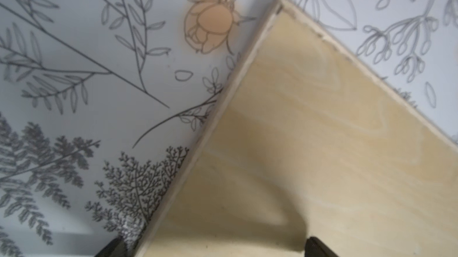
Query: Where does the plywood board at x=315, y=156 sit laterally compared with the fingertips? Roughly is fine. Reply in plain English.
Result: To be in line with the plywood board, the fingertips should slide 48 mm to the right.
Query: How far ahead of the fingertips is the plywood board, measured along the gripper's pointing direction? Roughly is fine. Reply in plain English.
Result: Moving straight along its axis, the tool tip reaches the level of the plywood board after 16 mm.
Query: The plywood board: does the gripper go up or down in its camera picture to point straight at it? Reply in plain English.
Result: To be aimed dead at the plywood board, I should move in my camera view up.
